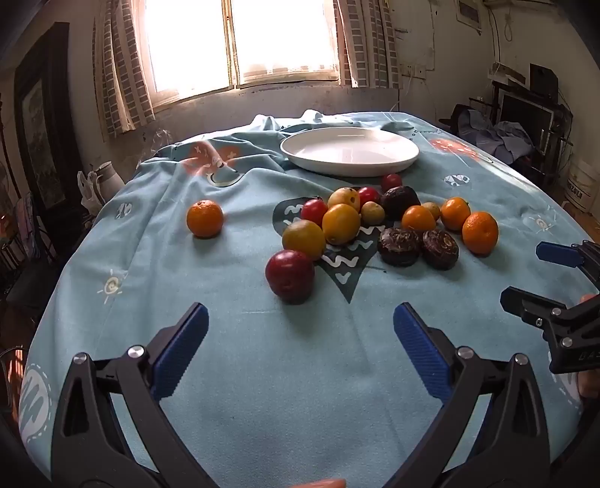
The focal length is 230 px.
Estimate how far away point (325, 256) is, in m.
0.22
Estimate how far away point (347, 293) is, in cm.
18.2
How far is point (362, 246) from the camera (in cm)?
22.7
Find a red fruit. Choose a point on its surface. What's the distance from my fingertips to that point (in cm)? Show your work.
Where the fingertips would meet: at (299, 298), depth ≈ 13.1 cm
Red fruit: at (289, 276), depth ≈ 16.8 cm
Ahead = object depth − fingertip depth = 16.8 − 13.1 = 3.7 cm
Right of the fingertips ≈ -0.7 cm
Down from the fingertips ≈ -0.7 cm
Total distance = √(ahead² + right² + down²) = √(3.7² + (-0.7)² + (-0.7)²) = 3.8 cm
